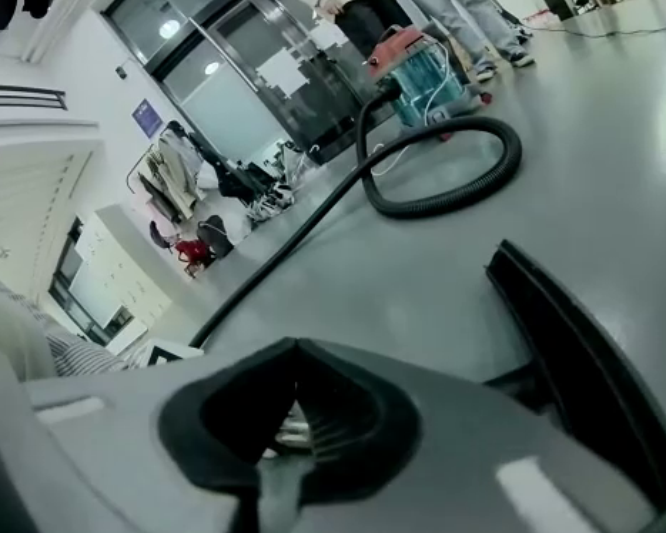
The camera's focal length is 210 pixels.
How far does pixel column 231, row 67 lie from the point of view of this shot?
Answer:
174.9cm
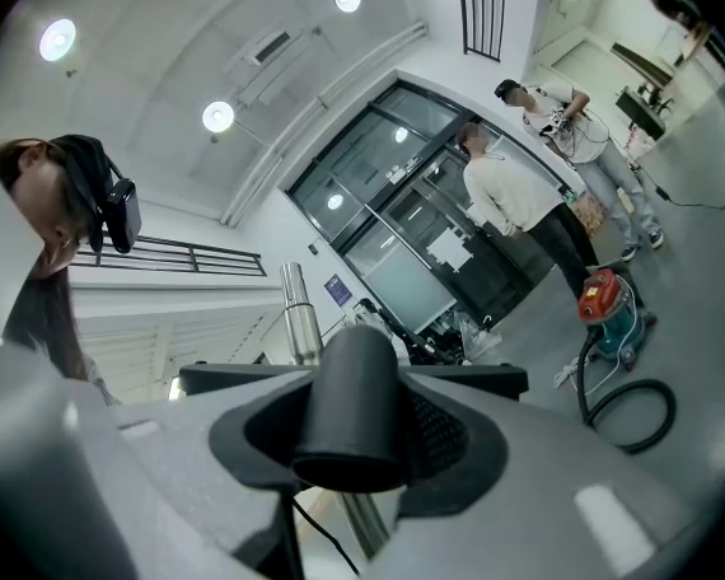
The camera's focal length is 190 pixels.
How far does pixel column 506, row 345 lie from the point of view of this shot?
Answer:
178.9cm
